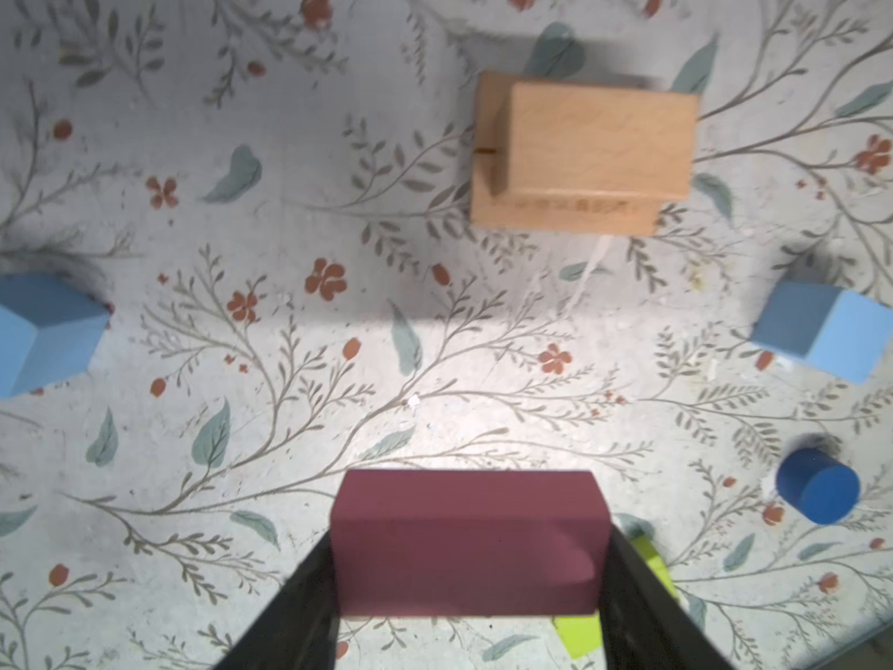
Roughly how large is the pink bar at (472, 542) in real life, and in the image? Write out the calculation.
Actual span ≈ 5.8 cm
Edge pixels: (331, 542), (607, 542)
Span in pixels = 607 - 331 = 276 px
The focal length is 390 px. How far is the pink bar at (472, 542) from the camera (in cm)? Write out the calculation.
Depth = focal length × actual span / span in pixels = 390 × 5.8 / 276 = 8.2 cm
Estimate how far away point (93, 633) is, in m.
0.185
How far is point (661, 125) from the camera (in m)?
0.118
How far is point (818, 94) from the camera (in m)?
0.164
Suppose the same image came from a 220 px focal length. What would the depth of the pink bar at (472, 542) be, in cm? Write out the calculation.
Depth = focal length × actual span / span in pixels = 220 × 5.8 / 276 = 4.6 cm
